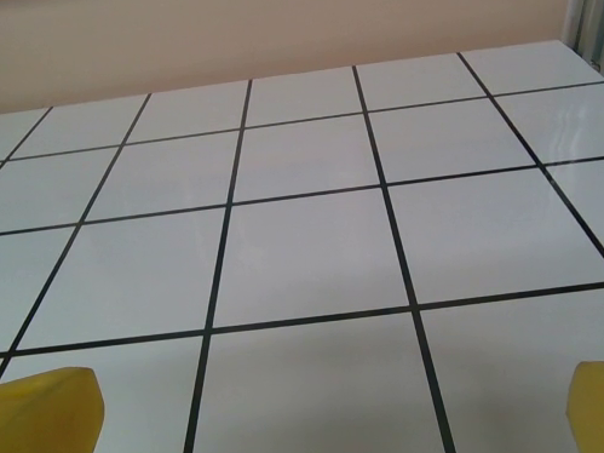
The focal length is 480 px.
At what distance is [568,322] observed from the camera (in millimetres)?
206

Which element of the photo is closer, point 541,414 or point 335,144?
point 541,414

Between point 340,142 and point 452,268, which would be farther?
point 340,142

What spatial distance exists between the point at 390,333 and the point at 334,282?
0.138ft

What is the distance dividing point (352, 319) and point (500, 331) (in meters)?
0.07

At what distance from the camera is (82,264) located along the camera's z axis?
11.28 inches

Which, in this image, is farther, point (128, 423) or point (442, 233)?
point (442, 233)

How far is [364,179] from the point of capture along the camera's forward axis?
309 mm

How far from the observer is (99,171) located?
368mm

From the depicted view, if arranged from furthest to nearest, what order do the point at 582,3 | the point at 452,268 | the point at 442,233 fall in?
the point at 582,3
the point at 442,233
the point at 452,268

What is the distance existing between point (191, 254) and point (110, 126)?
0.21 m

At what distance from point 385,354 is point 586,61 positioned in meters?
0.39

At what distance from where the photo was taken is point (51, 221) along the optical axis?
0.33 meters

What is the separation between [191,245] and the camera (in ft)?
0.94

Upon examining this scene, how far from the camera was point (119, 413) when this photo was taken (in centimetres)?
20.7

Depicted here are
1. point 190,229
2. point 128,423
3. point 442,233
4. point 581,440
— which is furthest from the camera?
point 190,229

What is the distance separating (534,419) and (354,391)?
0.07m

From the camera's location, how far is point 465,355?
0.663 feet

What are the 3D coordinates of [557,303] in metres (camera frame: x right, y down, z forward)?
(0.118, 0.035, 0.215)

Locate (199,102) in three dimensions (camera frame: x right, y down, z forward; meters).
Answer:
(-0.093, -0.113, 0.436)

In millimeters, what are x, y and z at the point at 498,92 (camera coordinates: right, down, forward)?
(157, -107, 373)

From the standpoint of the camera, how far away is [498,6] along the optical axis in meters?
0.43

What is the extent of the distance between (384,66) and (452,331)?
0.991 ft
